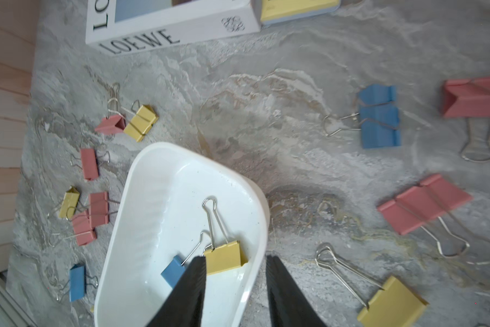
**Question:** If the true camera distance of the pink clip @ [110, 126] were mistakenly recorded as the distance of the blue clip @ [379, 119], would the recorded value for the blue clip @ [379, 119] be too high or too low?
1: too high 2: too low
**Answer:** 1

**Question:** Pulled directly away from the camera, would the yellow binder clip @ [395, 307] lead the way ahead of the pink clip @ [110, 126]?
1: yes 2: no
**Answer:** 2

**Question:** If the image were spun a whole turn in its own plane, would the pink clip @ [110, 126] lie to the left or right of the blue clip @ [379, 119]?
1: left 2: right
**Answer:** 1

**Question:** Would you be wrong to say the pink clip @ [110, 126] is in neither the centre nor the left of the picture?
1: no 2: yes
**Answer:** 2

